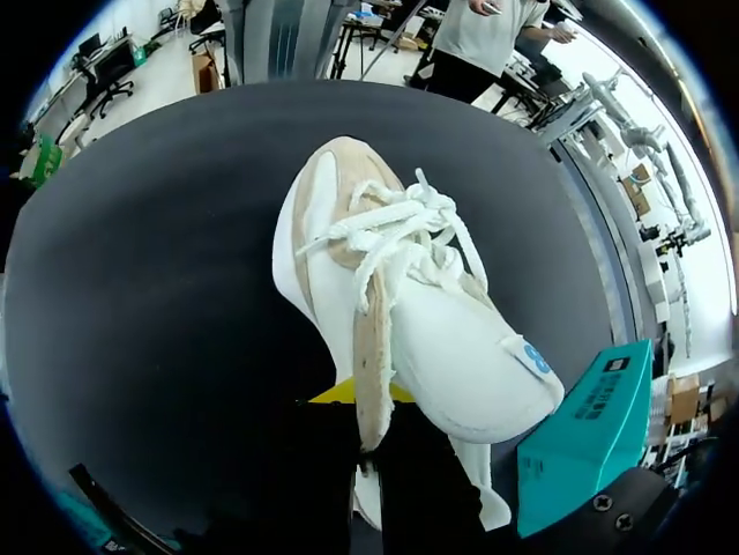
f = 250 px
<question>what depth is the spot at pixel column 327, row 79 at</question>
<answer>about 33.4 centimeters</answer>
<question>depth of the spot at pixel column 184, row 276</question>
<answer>about 18.7 centimeters</answer>
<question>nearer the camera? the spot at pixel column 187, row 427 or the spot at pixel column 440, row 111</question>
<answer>the spot at pixel column 187, row 427</answer>
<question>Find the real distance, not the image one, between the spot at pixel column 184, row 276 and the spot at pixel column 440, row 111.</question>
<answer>about 51.1 centimeters</answer>
